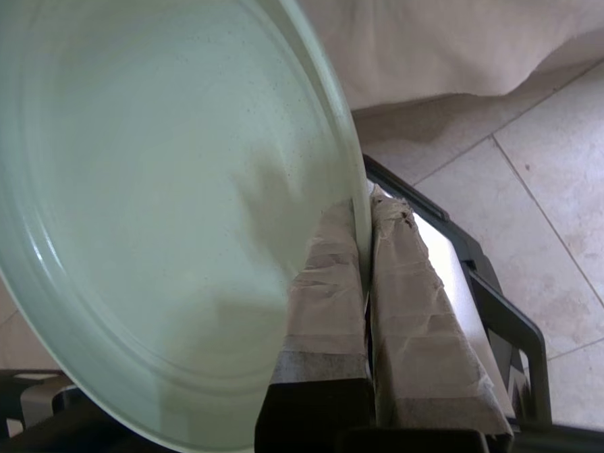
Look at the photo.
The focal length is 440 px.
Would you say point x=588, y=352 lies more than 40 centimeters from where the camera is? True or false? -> True.
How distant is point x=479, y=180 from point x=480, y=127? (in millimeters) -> Approximately 80 millimeters.
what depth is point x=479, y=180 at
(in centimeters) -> Approximately 66 centimeters.
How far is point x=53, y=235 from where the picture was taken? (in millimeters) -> Approximately 202 millimeters.
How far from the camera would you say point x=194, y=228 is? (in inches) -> Approximately 8 inches.
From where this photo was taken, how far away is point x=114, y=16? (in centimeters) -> Approximately 16 centimeters.
